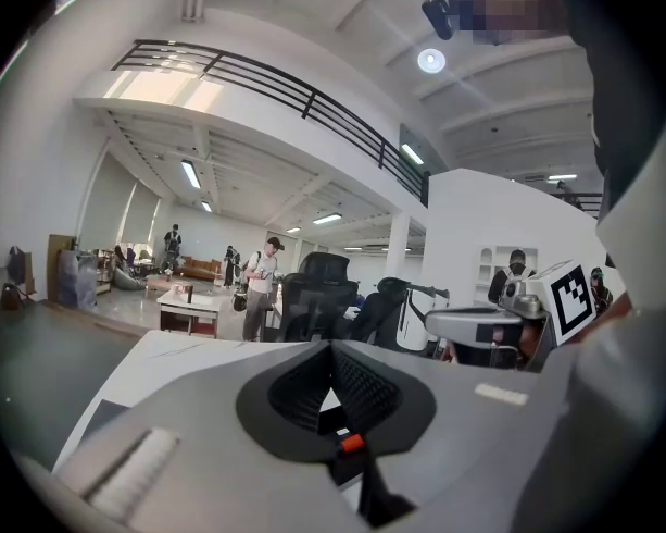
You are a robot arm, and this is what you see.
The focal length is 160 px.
Q: The point at column 394, row 304 closer than 3 metres to the lens? Reply YES or NO.
A: YES
Q: How long would a straight line from the point at column 431, row 300 to the point at column 253, row 145 be?
A: 3.34 metres or so.
Q: Where along the depth axis is the point at column 431, row 300, counting from the camera?
A: About 1.99 metres.
Q: The point at column 185, row 232 is how far from the camera?
A: Around 4.33 metres.
Q: Camera distance of the point at column 253, row 145?
A: That's 1.90 metres.
Q: Judging from the image, how far is the point at column 394, row 304 from the point at column 185, row 232?
A: Estimated: 6.44 metres.
Q: Find the distance between the point at column 229, row 221 and the camera.
A: It's 5.08 metres away.
Q: I need the depth offset of the point at column 288, row 200 relative to the point at column 435, row 232, please.
A: Around 0.77 metres deeper.
